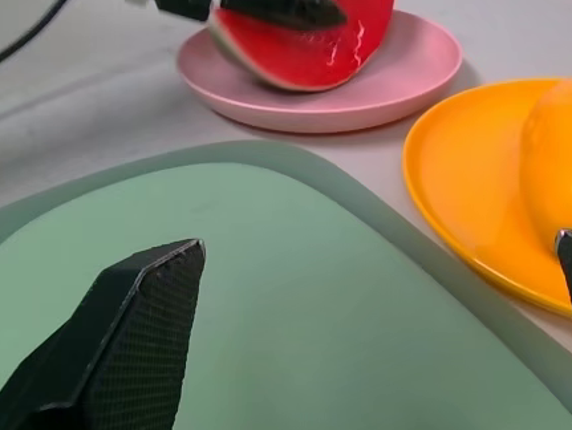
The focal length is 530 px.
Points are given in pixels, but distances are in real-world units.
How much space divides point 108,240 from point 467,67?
26.7 cm

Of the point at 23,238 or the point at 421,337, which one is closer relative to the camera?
the point at 421,337

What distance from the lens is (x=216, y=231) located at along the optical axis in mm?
243

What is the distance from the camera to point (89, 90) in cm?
37.6

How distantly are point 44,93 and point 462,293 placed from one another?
319 mm

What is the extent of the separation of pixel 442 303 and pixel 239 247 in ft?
0.297

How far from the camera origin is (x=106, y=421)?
0.063 m

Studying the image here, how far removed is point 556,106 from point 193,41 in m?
0.248

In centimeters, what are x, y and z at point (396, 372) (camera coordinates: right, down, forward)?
(3.8, 5.4, 17.7)

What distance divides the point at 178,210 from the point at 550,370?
0.175 m

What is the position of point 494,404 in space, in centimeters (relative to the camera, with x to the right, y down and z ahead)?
(6.7, 6.1, 16.3)

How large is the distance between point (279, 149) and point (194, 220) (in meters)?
0.071

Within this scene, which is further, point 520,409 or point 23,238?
point 23,238

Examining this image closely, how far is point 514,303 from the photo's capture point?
19.3cm

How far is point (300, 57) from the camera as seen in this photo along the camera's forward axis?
0.331 m

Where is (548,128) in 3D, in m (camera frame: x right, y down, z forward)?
(0.111, -0.037, 0.212)

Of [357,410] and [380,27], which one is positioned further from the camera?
[380,27]

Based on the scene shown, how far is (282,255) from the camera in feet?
0.745

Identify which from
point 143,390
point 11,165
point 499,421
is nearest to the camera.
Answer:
point 143,390

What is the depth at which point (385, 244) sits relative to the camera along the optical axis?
22.5 centimetres

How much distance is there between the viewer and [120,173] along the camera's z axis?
0.290 m

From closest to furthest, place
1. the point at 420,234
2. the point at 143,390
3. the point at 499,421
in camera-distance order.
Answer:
the point at 143,390 < the point at 499,421 < the point at 420,234

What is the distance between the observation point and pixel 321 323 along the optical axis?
0.197 meters
